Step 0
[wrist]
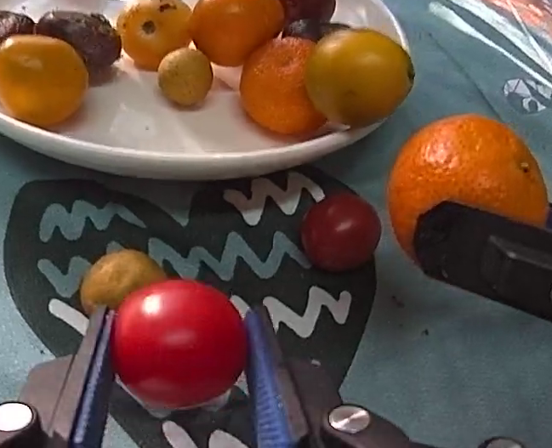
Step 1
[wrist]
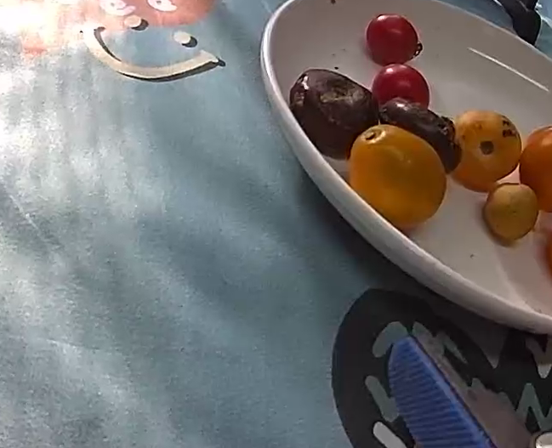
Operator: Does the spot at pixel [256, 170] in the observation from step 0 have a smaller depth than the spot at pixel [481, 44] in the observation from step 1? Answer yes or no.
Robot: Yes.
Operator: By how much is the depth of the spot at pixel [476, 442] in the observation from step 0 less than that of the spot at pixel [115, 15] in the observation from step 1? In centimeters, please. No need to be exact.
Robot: 10 centimetres.
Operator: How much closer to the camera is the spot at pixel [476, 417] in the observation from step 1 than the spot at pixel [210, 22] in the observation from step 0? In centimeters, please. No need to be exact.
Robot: 13 centimetres.
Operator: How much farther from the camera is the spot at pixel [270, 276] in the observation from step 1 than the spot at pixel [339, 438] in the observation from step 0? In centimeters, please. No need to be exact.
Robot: 11 centimetres.
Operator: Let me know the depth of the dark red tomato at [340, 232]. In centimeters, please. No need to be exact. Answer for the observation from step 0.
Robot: Approx. 19 centimetres.
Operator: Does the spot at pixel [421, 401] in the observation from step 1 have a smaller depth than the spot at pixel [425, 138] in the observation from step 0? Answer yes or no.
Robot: Yes.
